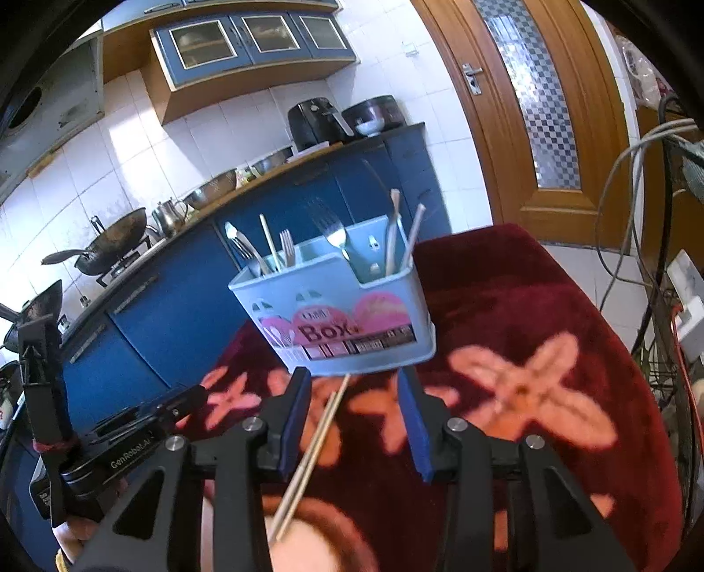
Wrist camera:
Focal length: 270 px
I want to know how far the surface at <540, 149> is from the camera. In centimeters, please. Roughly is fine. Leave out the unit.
94

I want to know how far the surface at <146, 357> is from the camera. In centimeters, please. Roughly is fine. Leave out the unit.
55

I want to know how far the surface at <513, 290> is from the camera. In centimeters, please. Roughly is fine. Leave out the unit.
30

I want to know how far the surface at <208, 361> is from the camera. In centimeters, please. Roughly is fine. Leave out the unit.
69

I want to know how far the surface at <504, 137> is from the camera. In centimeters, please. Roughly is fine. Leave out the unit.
102

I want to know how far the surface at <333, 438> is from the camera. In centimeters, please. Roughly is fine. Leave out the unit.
23

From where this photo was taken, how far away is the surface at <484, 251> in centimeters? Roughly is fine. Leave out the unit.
40

